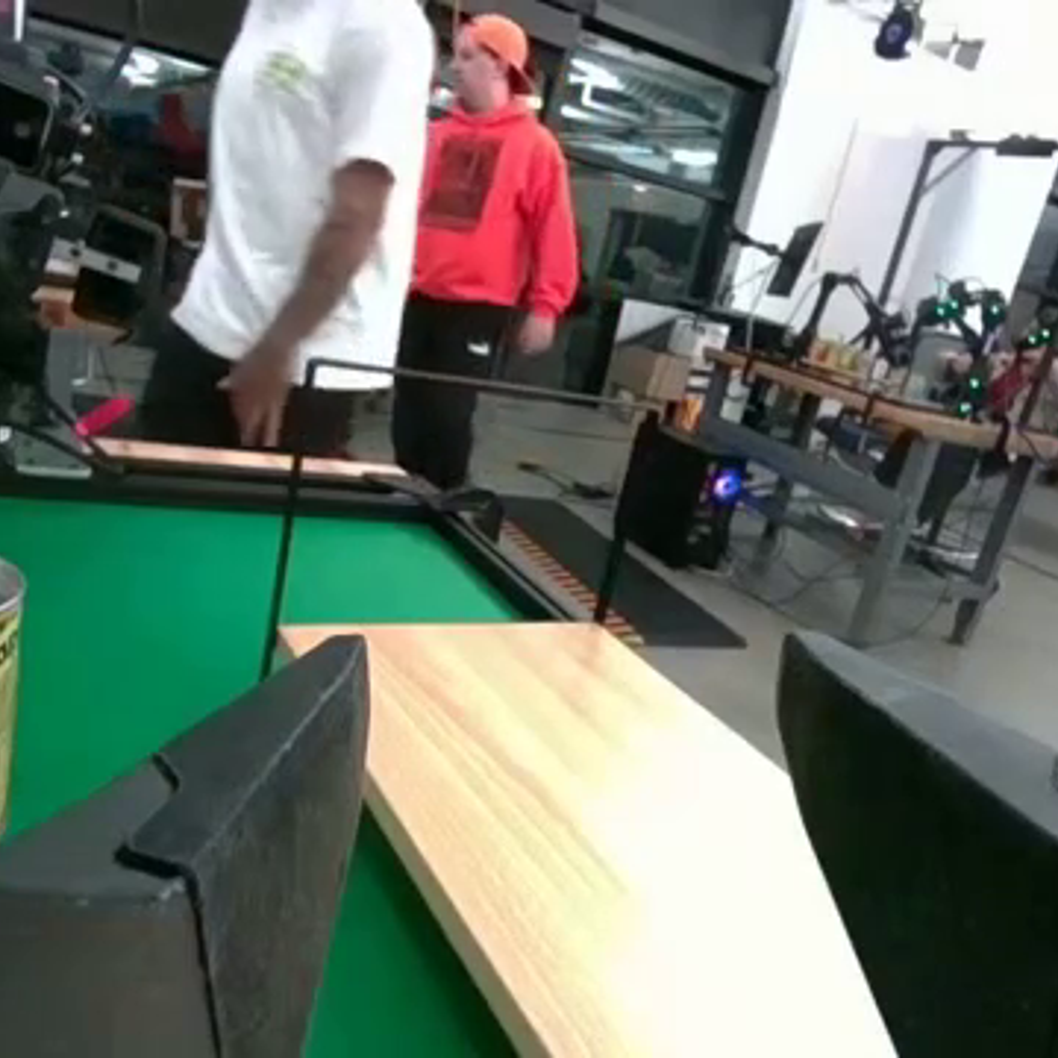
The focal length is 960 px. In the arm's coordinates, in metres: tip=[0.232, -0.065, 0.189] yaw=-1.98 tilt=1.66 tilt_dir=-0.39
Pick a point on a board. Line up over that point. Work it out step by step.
Board: pixel (571, 809)
Going straight down, the gripper lands: below the image
Offset right in the image ≈ 0.049 m
Offset up in the image ≈ 0.223 m
Image right, in the arm's axes = (cos(yaw), sin(yaw)) = (cos(-1.98), sin(-1.98)) = (-0.398, -0.917)
Image up, in the arm's axes = (-sin(yaw), cos(yaw)) = (0.917, -0.398)
Move = offset right × image right + offset up × image up = 0.049 × (-0.398, -0.917) + 0.223 × (0.917, -0.398) = (0.185, -0.134) m
Goal = tip + move = (0.232, -0.065) + (0.185, -0.134) = (0.417, -0.199) m
Length of the move = √(0.185² + (-0.134)²) = 0.228 m
Lined up to begin with (within 0.02 m)? 0.228 ≥ 0.02, so no
